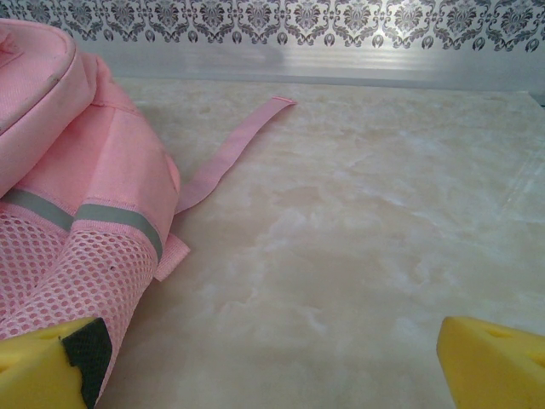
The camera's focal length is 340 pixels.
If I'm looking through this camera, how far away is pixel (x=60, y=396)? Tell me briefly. Pixel (x=60, y=396) has a depth from the camera of 0.074 meters.
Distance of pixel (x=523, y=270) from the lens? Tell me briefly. Pixel (x=523, y=270) appears at a camera distance of 0.206 meters.
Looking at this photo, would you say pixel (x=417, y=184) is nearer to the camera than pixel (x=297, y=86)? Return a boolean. true
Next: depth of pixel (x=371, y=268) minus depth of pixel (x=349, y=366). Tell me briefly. Relative to the camera, pixel (x=371, y=268) is deeper than pixel (x=349, y=366) by 0.044 meters.
